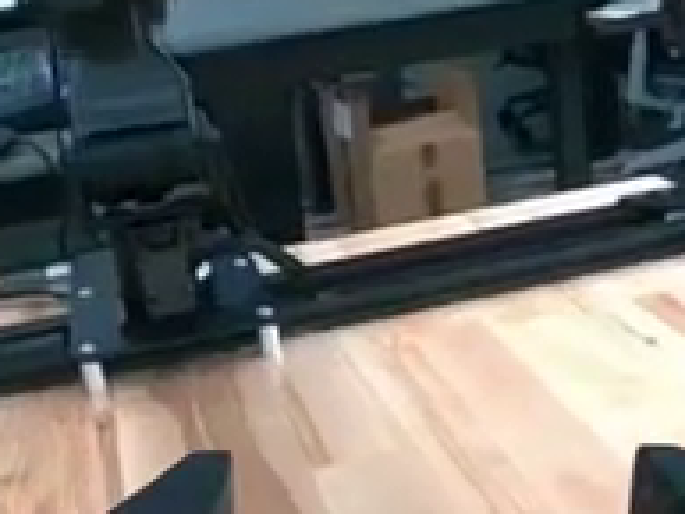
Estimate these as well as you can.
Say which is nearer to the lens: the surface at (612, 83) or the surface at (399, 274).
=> The surface at (399, 274).
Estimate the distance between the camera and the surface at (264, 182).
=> 43.6 inches.
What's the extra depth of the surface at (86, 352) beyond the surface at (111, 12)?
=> 8.0 inches.
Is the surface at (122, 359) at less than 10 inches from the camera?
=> No.
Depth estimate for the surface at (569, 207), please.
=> 34.1 inches.
